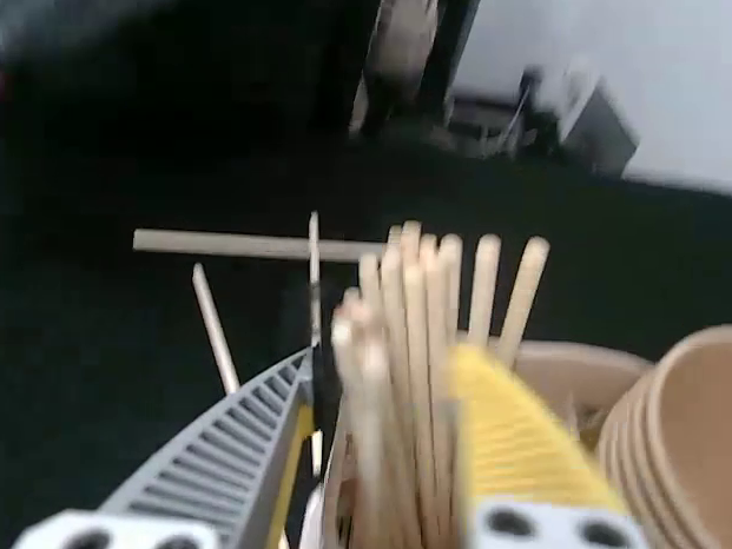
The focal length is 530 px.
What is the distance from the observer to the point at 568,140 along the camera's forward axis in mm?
1278

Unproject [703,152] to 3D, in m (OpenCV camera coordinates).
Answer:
(0.566, -0.205, 0.917)

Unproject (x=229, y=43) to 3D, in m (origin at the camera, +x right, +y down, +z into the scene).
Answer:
(-0.107, -0.181, 0.415)

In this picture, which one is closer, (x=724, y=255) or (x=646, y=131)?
(x=724, y=255)

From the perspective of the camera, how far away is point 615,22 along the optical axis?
3.706 ft

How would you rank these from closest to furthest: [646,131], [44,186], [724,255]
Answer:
1. [44,186]
2. [724,255]
3. [646,131]

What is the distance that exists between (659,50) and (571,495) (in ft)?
3.792

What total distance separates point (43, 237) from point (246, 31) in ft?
0.697

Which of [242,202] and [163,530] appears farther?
[242,202]

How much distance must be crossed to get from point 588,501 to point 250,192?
1.195 feet

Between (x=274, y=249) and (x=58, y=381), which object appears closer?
(x=58, y=381)

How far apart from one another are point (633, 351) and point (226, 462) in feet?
1.177

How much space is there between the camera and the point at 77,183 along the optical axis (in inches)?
15.16

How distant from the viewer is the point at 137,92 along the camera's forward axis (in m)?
0.433

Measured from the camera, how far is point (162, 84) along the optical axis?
1.417 ft

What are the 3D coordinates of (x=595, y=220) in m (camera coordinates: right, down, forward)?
(0.194, -0.045, 0.460)

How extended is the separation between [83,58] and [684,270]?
1.653ft

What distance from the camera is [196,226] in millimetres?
380

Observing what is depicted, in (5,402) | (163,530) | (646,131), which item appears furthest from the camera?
(646,131)

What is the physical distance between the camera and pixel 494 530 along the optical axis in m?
0.076

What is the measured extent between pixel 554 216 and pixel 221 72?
0.301 metres

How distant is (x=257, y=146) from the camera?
0.446 metres

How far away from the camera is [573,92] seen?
4.168 ft
